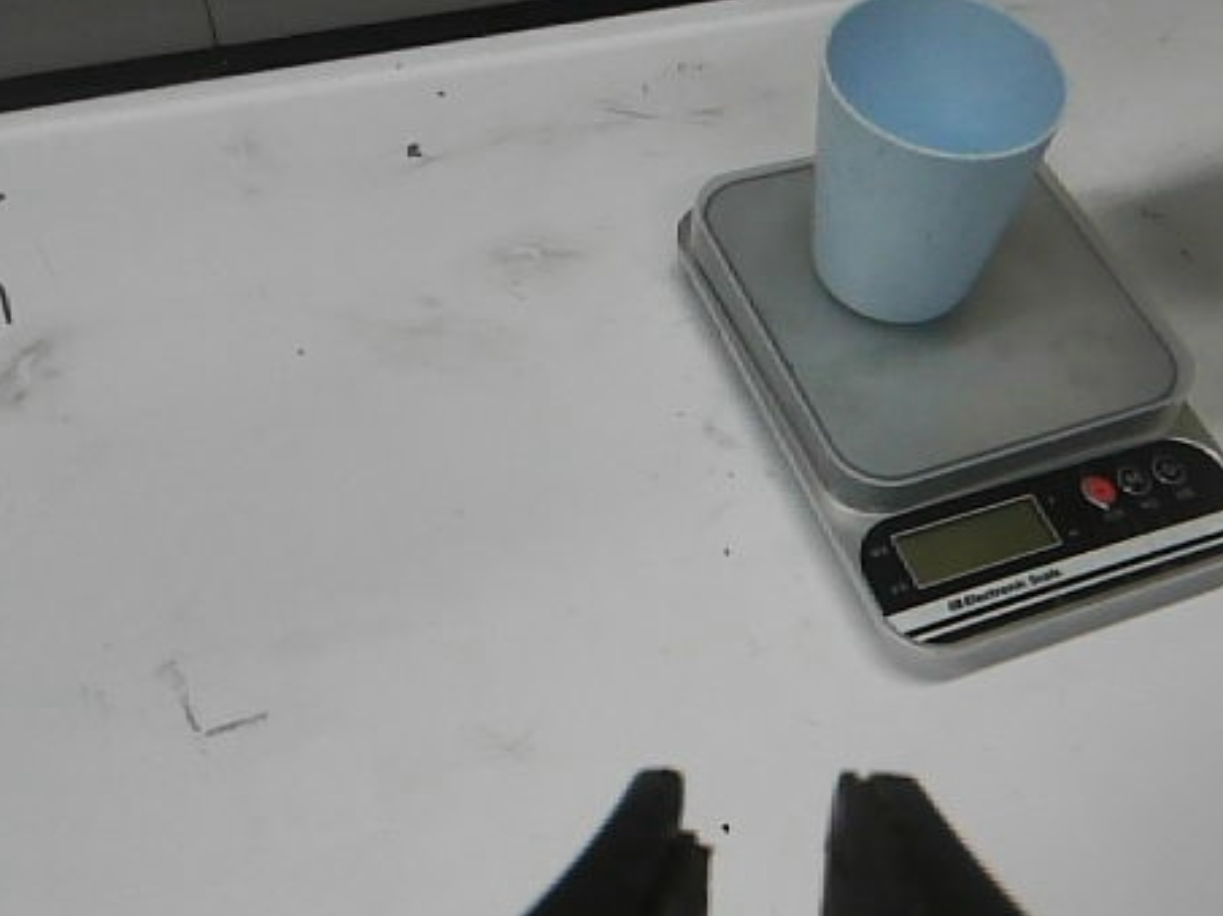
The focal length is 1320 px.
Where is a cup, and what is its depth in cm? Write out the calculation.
Pixel: (940, 93)
Endpoints: (816, 146), (1034, 170)
Apparent size = √((1034 − 816)² + (170 − 146)²) = 219 px
Real size ≈ 6.6 cm
Depth = focal length × real size / apparent size = 1320 × 6.6 / 219 = 39.8 cm
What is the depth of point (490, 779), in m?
0.383
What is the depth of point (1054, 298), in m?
0.472
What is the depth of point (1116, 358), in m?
0.461
